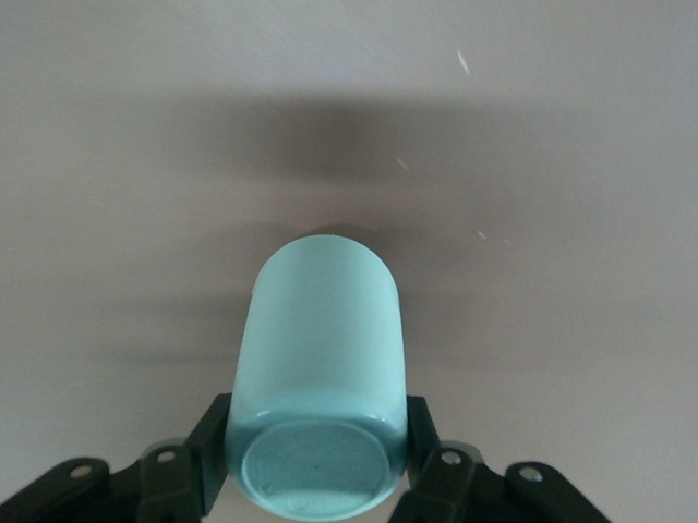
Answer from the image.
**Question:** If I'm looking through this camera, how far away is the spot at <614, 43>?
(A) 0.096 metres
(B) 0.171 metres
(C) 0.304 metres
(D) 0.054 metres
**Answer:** (B) 0.171 metres

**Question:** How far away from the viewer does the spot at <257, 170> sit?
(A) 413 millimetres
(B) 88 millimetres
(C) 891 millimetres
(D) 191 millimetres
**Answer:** (D) 191 millimetres

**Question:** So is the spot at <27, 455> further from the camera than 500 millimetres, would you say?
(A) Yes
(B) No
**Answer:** (B) No

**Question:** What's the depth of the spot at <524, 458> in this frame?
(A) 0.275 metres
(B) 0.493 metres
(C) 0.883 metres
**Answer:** (A) 0.275 metres

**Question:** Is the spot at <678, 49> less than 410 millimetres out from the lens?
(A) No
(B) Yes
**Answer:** (B) Yes

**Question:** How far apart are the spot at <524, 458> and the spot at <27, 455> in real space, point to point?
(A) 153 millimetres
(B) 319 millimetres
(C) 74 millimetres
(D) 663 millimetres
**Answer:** (B) 319 millimetres

